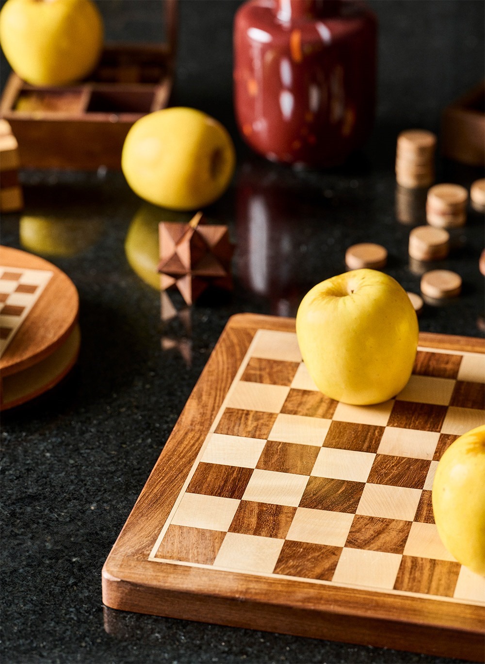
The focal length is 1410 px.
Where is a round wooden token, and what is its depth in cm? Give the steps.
Location: (365, 256)
Edges: (345, 257), (387, 255)
Size in pixels = √((387 - 345)² + (257 - 255)²) = 42 px
Physical size ≈ 3.0 cm
Depth = focal length · physical size / size in pixels = 1410 · 3.0 / 42 = 100.7 cm
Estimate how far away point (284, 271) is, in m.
1.020
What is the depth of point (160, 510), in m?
0.762
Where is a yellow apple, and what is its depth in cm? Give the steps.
Location: (358, 336)
Edges: (349, 272), (367, 404)
Size in pixels = √((367 - 349)² + (404 - 272)²) = 133 px
Physical size ≈ 7.6 cm
Depth = focal length · physical size / size in pixels = 1410 · 7.6 / 133 = 80.6 cm
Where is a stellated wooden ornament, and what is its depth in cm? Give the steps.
Location: (194, 257)
Edges: (179, 223), (207, 287)
Size in pixels = √((207 - 179)² + (287 - 223)²) = 70 px
Physical size ≈ 4.8 cm
Depth = focal length · physical size / size in pixels = 1410 · 4.8 / 70 = 96.7 cm
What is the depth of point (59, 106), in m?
1.161
